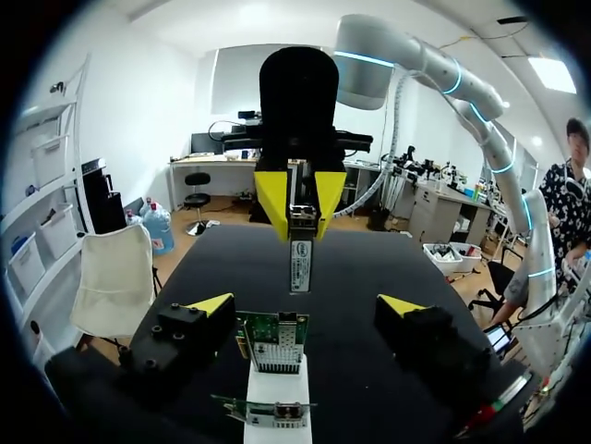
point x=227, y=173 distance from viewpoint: 277 cm
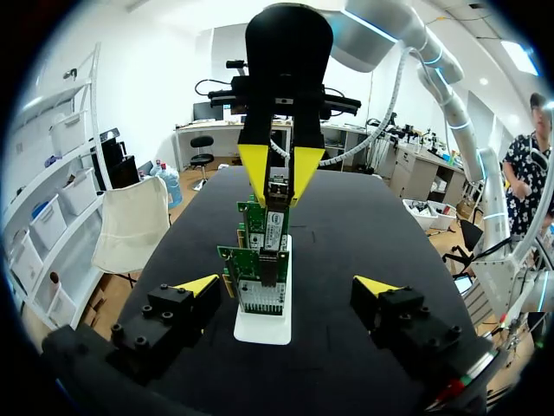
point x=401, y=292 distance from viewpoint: 7 cm
